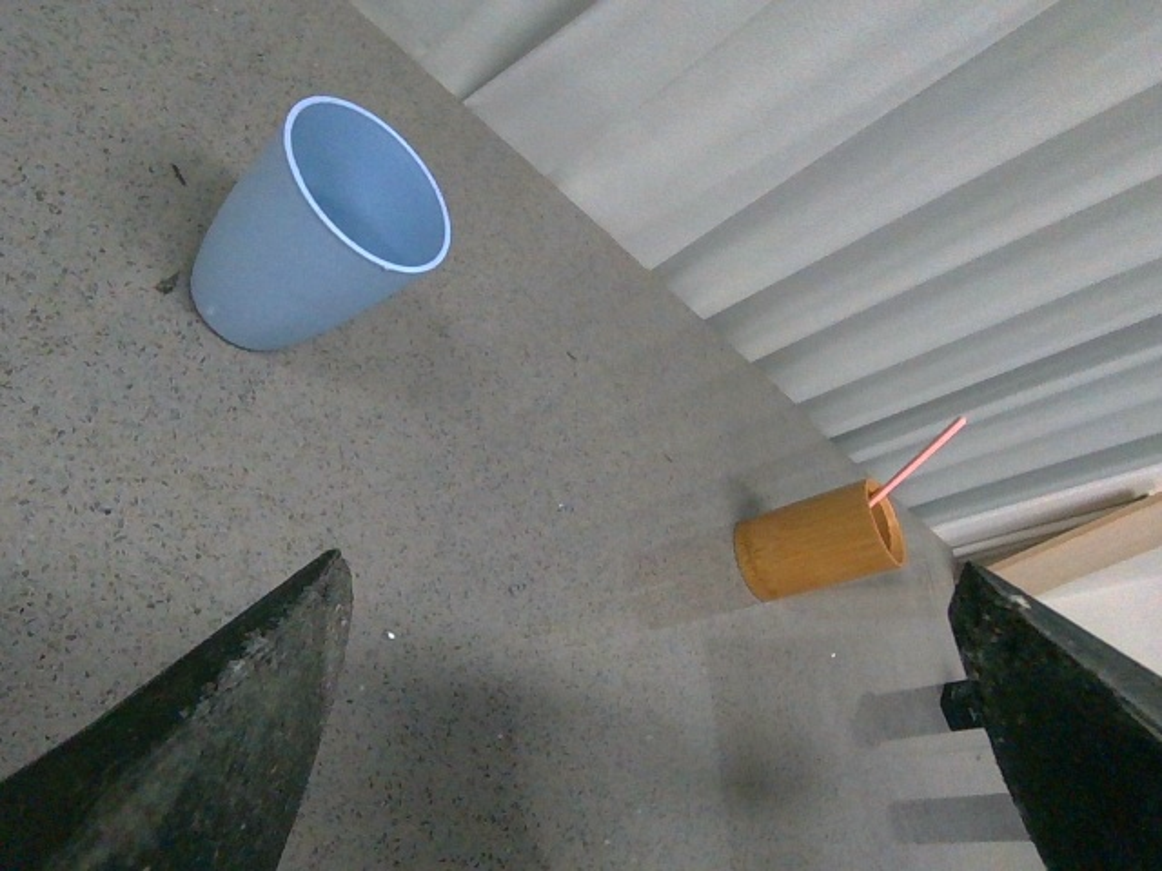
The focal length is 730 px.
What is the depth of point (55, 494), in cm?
25.3
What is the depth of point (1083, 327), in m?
0.81
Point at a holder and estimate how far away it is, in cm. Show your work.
Pixel: (817, 541)
Opposite edges: (739, 568), (896, 519)
Size in the image = √((896 - 739)² + (568 - 519)²) = 164 px
Real size ≈ 14.4 cm
Depth = focal length · real size / size in the image = 730 · 14.4 / 164 = 64.1 cm
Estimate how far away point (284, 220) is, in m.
0.27
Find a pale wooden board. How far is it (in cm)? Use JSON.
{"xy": [1090, 547], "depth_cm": 107.4}
